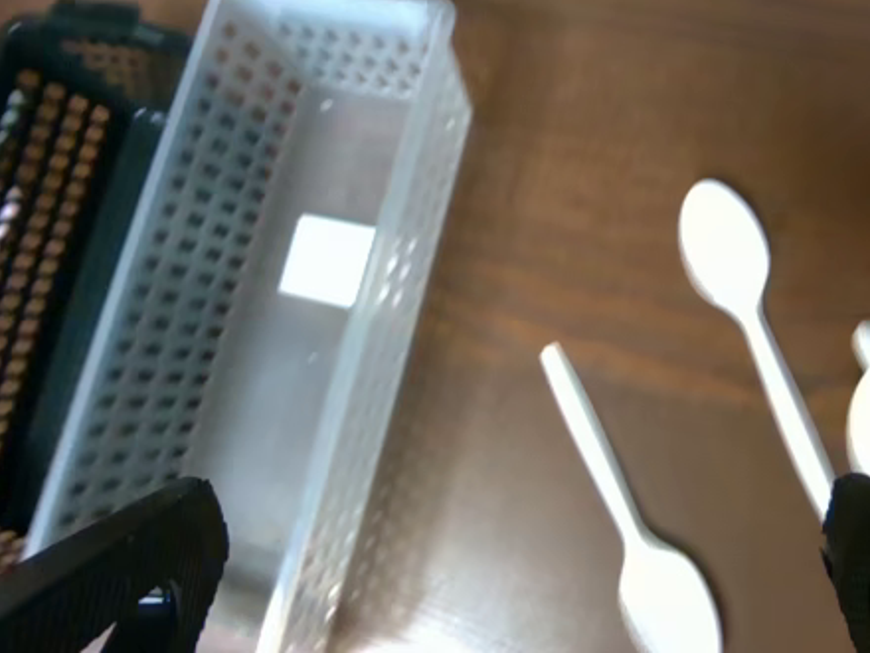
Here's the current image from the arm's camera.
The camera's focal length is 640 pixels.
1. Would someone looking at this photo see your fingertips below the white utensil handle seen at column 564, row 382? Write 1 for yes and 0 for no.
1
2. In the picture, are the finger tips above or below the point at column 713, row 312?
below
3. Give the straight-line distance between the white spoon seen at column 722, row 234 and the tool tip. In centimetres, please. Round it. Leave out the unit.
26
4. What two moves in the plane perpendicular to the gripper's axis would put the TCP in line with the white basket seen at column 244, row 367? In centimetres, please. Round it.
left 15; down 12
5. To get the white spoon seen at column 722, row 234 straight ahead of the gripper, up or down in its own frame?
down
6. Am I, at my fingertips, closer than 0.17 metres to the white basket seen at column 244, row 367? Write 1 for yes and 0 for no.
0
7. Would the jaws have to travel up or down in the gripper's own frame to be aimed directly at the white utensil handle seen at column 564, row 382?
down
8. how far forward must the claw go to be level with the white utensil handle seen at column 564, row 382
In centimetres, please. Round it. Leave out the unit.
21
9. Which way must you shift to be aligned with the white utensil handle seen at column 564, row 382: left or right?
right
